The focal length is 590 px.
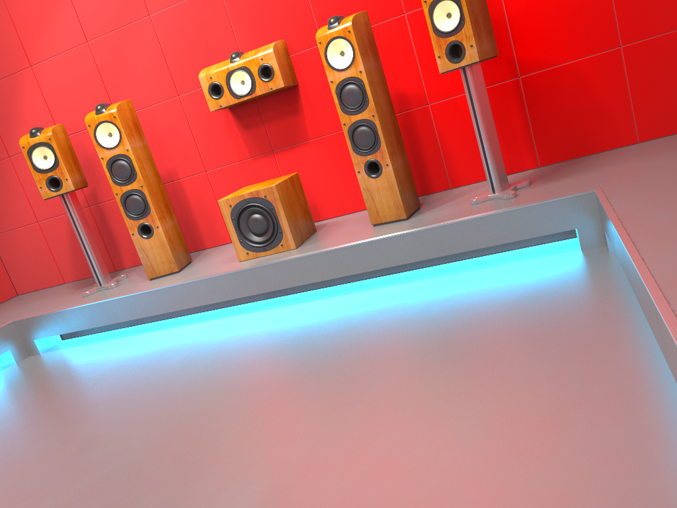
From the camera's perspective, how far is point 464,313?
228 cm

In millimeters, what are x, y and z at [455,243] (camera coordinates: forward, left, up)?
(2696, -540, 50)

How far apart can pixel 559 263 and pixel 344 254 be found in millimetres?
989

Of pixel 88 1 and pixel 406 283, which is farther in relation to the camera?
pixel 88 1

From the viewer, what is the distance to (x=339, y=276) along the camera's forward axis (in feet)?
9.57

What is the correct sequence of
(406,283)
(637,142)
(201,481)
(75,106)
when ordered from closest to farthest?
(201,481) → (406,283) → (637,142) → (75,106)

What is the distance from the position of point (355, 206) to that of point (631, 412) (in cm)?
238

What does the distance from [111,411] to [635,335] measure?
6.50 feet

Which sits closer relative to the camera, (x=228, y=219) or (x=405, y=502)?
(x=405, y=502)

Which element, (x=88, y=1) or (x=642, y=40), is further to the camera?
(x=88, y=1)

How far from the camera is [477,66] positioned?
9.04 ft

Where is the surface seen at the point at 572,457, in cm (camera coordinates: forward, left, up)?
(132, -53, -46)

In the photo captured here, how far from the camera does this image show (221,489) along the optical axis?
1.63 metres

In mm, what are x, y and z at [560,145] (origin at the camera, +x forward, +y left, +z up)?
(3175, -1201, 589)

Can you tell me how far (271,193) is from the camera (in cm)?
307

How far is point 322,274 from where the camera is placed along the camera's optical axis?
294 cm

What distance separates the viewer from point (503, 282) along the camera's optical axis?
8.08 ft

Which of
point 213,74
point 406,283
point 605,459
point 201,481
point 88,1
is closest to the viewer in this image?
point 605,459

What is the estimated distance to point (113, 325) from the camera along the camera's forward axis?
12.1ft

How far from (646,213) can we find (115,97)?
10.7 feet

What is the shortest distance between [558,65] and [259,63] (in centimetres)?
160

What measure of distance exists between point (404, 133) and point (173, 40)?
5.07 ft

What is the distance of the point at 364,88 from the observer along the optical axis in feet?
9.31
